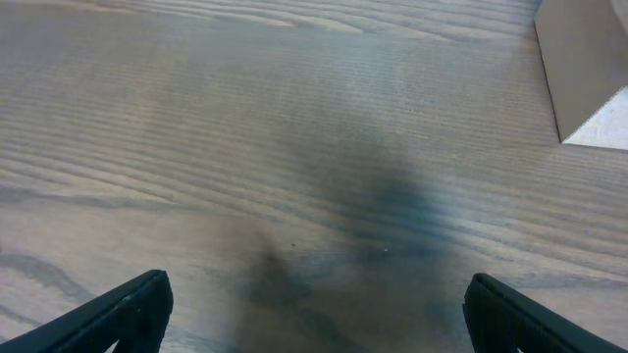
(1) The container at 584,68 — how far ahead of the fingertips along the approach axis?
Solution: 15.3 centimetres.
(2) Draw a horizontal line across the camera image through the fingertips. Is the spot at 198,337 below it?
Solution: Yes.
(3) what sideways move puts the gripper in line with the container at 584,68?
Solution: Right: 18.1 centimetres.
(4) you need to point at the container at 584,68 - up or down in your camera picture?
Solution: Up.
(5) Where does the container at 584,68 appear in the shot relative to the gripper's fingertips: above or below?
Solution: Above.
